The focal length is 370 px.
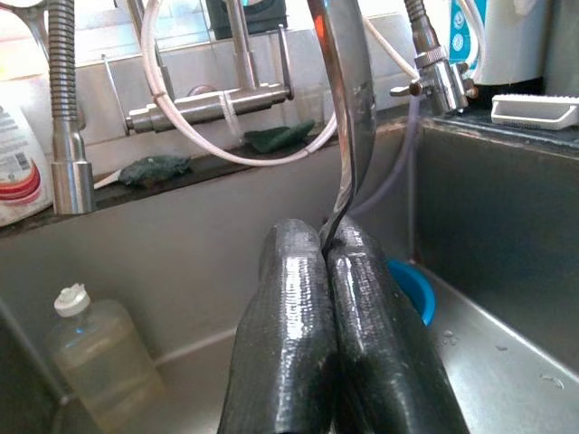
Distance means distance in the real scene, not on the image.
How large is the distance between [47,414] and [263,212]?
0.316m

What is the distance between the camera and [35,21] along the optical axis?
13.90 inches

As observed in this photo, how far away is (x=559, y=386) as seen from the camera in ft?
1.120

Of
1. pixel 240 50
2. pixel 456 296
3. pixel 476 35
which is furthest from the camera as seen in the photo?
pixel 456 296

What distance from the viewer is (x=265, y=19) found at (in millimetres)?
418

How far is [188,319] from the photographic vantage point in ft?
1.448

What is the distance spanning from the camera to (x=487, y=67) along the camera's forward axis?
0.402 m

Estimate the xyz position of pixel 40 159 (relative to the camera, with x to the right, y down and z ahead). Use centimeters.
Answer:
(-25.5, -5.7, 36.7)

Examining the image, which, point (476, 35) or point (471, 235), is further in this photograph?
point (471, 235)

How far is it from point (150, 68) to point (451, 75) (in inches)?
10.68

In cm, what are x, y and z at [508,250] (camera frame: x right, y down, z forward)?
(22.9, 3.6, 37.4)

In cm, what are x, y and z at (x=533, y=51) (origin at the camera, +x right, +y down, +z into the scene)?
(25.9, -17.5, 37.9)

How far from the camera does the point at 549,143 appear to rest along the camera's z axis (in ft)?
1.010

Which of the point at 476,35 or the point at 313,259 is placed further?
the point at 476,35

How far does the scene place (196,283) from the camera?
16.90 inches

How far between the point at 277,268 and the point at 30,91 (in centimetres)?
42.2

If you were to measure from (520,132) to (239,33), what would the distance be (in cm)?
29.5

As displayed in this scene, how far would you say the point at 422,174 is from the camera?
1.528 feet

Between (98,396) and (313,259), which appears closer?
(313,259)

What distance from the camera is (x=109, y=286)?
0.392 metres

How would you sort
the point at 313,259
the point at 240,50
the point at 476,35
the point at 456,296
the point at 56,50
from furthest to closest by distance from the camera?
the point at 456,296, the point at 240,50, the point at 476,35, the point at 56,50, the point at 313,259

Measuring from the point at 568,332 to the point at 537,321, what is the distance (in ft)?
0.098

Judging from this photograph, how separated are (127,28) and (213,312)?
36.2 centimetres
